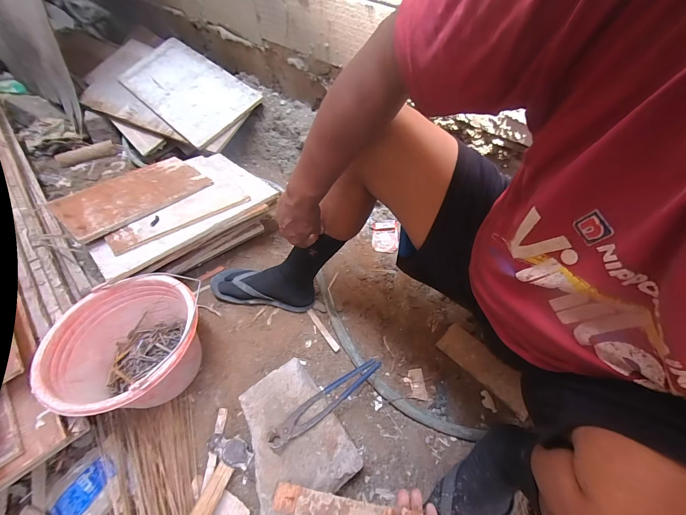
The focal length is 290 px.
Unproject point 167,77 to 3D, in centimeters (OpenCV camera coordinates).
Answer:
(-75.1, -77.2, 124.1)

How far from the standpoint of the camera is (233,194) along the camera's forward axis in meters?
0.766

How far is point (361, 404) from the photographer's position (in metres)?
0.620

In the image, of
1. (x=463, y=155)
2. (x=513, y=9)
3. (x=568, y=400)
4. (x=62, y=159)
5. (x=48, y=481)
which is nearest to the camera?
(x=513, y=9)

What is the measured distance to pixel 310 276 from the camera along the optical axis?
70.6 cm

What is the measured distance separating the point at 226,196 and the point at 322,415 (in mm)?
570

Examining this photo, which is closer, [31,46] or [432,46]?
[432,46]

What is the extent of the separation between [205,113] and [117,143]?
55.5cm

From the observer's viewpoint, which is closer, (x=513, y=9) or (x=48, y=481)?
(x=513, y=9)

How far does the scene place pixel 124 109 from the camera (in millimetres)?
1233

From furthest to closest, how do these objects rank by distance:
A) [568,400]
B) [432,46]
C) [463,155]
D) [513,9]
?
[463,155] > [568,400] > [432,46] > [513,9]

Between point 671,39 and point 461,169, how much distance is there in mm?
304

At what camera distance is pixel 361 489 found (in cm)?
51.0

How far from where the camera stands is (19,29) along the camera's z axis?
128.2 centimetres

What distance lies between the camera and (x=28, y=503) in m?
0.509

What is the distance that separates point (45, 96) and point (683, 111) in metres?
2.384

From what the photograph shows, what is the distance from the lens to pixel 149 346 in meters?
0.625

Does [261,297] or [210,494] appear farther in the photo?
[261,297]

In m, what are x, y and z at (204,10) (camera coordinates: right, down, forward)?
(-0.558, -0.998, 1.170)

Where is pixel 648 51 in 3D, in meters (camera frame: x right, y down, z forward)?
(0.164, -0.111, 0.156)

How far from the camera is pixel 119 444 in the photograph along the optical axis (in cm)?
54.4

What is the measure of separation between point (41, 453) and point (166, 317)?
0.871 feet

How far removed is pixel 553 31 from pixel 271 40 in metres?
1.092
